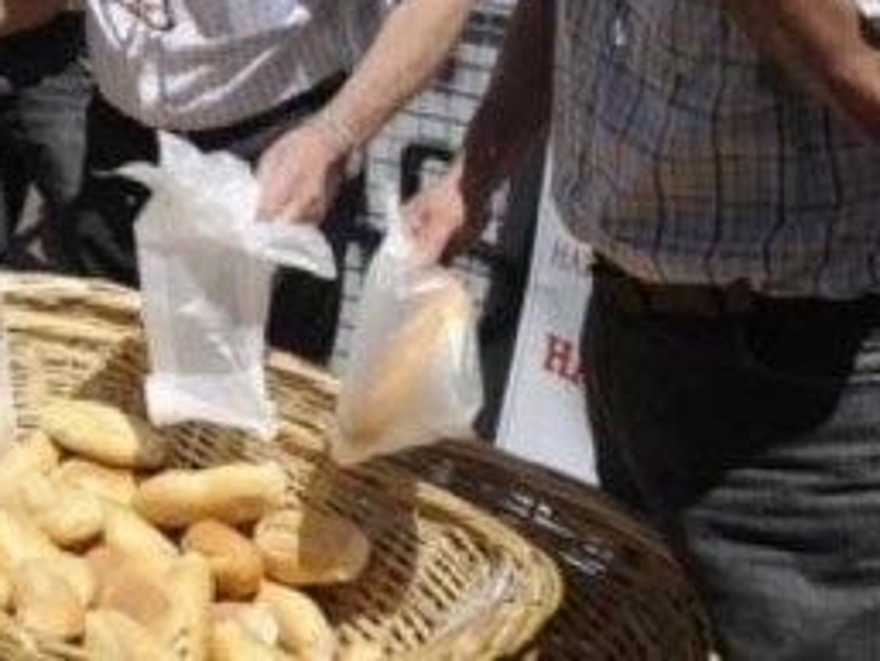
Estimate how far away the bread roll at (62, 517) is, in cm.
173.5
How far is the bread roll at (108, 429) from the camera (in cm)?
186.5
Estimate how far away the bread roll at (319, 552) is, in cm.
170.2
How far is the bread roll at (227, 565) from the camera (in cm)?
169.8
